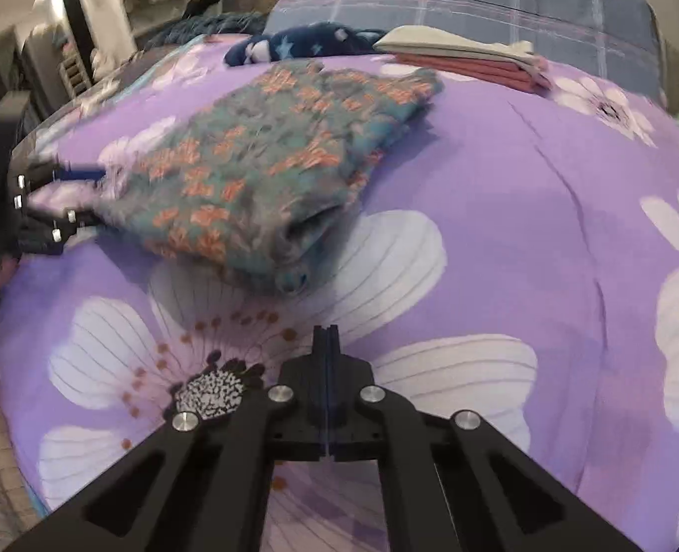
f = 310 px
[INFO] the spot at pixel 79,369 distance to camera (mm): 124
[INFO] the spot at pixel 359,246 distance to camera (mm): 158
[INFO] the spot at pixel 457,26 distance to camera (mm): 671
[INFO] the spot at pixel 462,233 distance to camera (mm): 152
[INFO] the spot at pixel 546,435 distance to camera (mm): 90
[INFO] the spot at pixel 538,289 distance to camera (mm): 124
